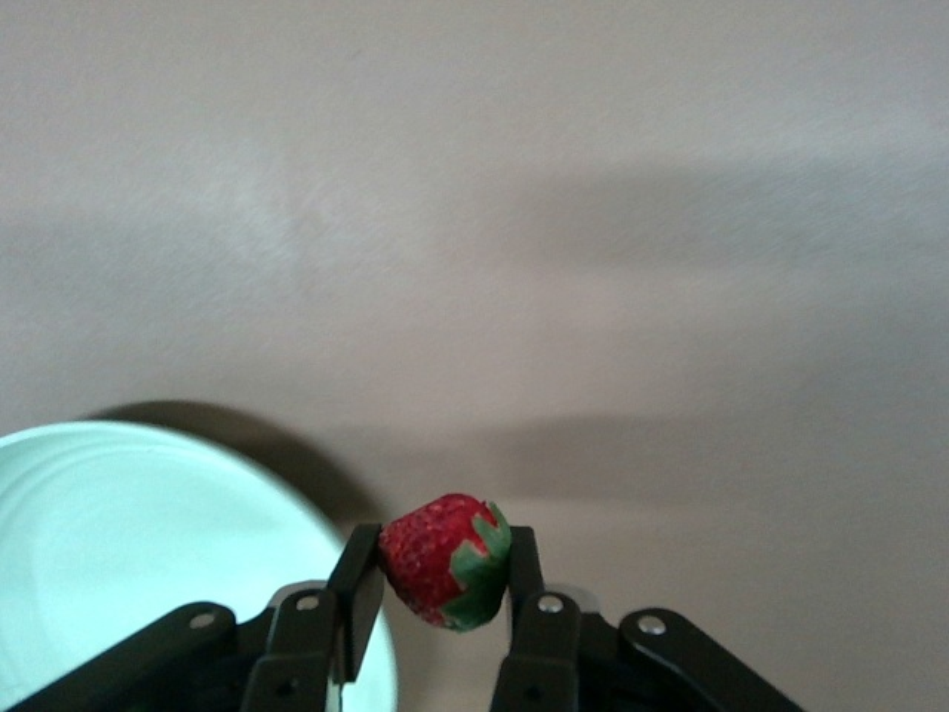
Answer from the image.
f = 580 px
Would the red strawberry make it through a 6 cm-wide passage?
(1) Yes
(2) No
(1)
How far into the scene is the pale mint-green plate, counting from the camera?
(1) 23 cm
(2) 5 cm
(3) 11 cm
(1)
